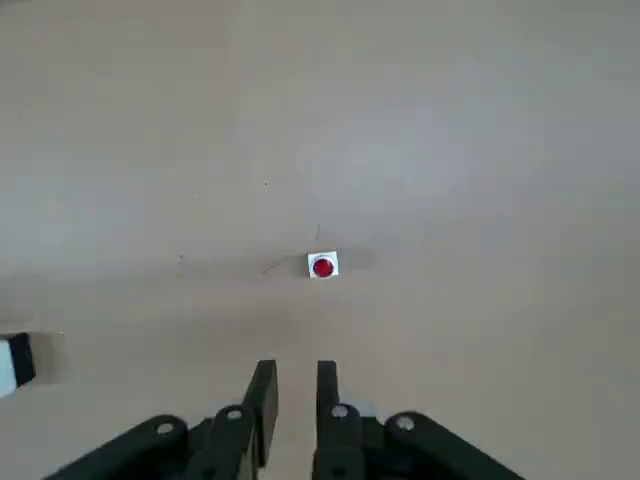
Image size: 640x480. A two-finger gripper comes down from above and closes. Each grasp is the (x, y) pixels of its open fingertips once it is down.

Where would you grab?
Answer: [[300, 261], [341, 265]]

